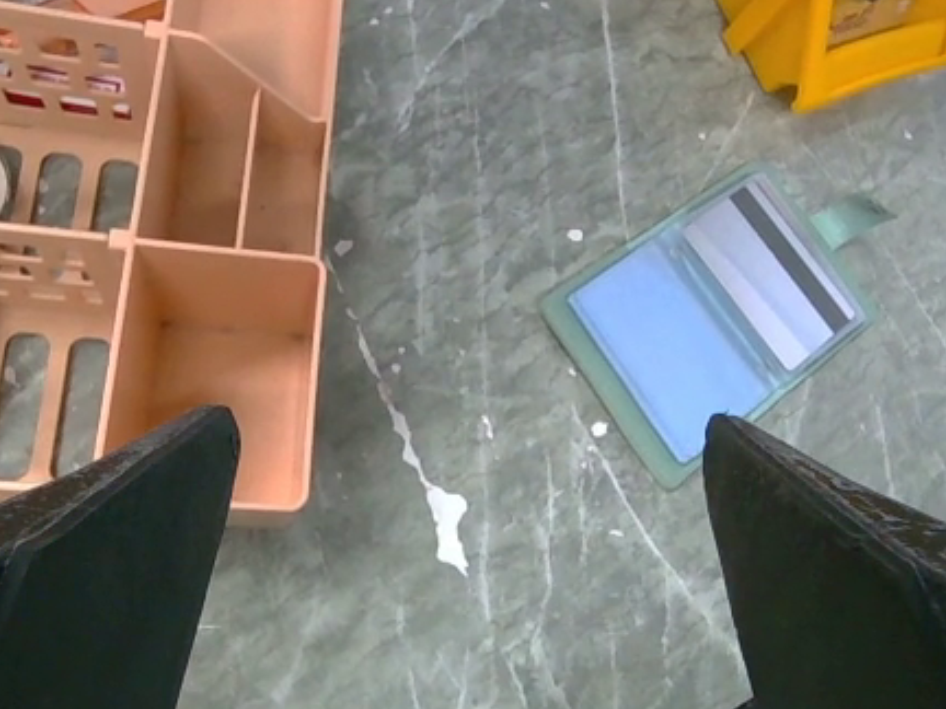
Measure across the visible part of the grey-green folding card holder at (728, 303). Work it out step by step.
Actual size: about 10.1 cm
Edges: (675, 214), (798, 382)
Size in pixels = sqrt((798 - 675)^2 + (382 - 214)^2) = 208 px
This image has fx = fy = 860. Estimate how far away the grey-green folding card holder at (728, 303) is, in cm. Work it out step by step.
Distance = focal length * actual size / size in pixels = 860 * 10.1 / 208 = 41.8 cm
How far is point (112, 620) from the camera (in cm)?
10.4
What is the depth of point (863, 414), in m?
0.428
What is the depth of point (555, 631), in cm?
36.1
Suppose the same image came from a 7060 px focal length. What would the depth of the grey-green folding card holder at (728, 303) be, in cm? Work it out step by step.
Distance = focal length * actual size / size in pixels = 7060 * 10.1 / 208 = 342.8 cm
